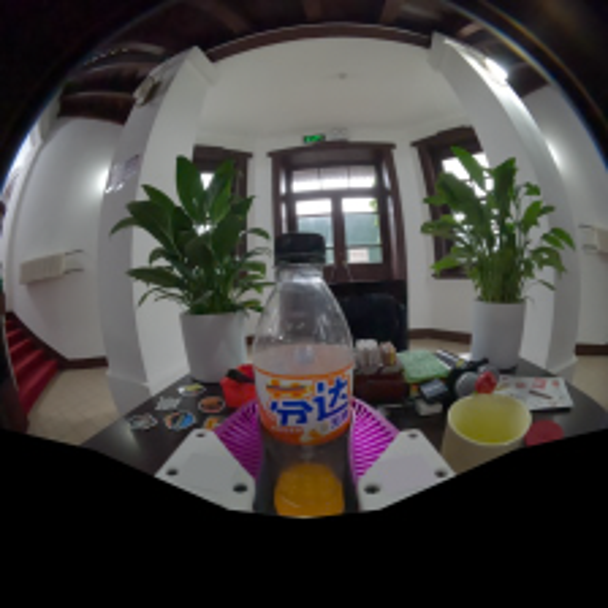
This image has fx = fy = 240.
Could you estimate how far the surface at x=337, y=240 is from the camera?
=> 3.34 meters
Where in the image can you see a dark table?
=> x=137, y=422
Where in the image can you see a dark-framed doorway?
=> x=337, y=204
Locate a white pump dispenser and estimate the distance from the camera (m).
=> not in the image
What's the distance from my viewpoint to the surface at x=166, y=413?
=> 0.32 meters
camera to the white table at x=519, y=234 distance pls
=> no white table in view
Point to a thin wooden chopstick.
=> no thin wooden chopstick in view
